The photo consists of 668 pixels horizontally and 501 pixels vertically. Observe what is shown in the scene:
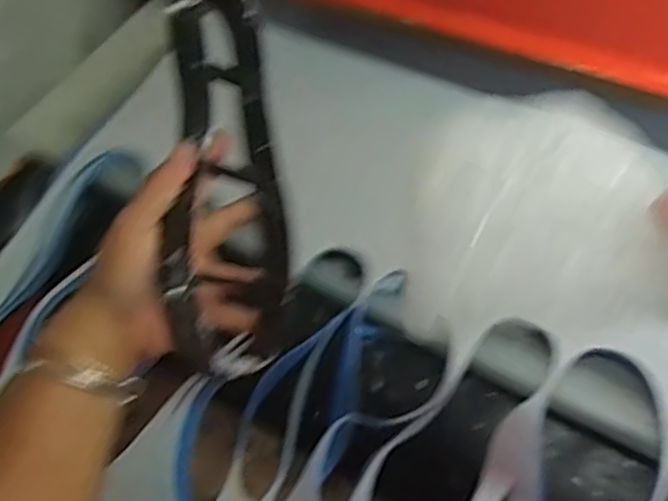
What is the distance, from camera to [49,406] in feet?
1.342

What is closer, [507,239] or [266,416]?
[507,239]

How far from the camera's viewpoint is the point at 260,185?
0.524 m

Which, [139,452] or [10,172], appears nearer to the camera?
[139,452]

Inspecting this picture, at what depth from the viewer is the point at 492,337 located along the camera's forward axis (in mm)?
604

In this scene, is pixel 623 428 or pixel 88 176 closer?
pixel 623 428

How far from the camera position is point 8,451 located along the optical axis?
39.5cm

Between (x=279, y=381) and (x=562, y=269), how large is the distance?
309mm

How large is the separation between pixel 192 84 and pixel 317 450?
0.257 meters

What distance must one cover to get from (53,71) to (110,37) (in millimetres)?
85

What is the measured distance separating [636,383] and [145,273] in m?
0.395

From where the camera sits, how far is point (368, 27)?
0.849 meters

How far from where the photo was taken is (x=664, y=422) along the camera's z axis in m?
0.537

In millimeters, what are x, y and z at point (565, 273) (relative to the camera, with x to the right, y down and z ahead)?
(123, 12, 377)

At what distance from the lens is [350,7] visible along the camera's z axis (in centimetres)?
83.7

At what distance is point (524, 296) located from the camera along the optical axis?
1.260 feet

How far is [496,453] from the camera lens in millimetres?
484

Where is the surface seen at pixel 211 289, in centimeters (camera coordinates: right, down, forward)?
(-8.5, 2.7, 49.8)

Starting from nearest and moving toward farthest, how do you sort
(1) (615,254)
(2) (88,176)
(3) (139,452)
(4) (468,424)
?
1. (1) (615,254)
2. (3) (139,452)
3. (4) (468,424)
4. (2) (88,176)

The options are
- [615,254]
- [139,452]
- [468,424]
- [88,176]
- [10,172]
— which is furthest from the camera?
[10,172]

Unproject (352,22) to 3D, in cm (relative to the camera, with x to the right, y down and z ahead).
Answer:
(2.3, -27.0, 84.7)

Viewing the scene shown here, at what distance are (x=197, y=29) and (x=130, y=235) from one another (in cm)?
15.0
